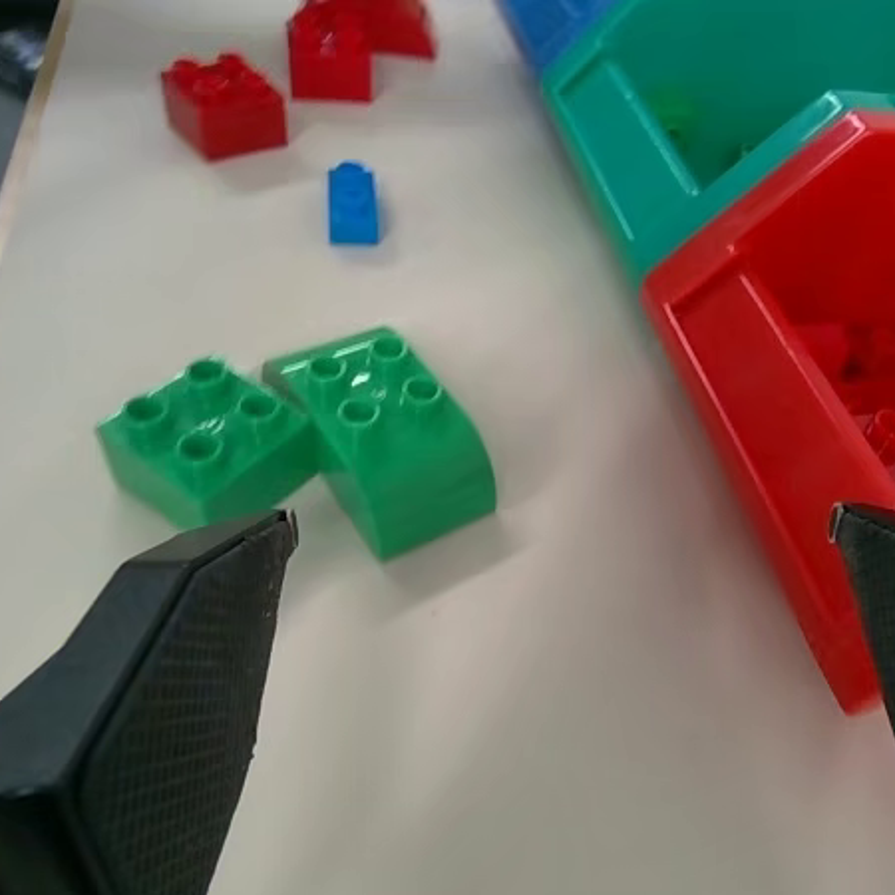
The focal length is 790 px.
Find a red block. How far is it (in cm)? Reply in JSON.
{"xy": [227, 110], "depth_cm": 26.0}
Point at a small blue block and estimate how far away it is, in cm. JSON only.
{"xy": [351, 183], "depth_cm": 25.6}
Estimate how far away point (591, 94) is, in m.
0.260
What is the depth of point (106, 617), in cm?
6.8
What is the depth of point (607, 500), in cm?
19.2
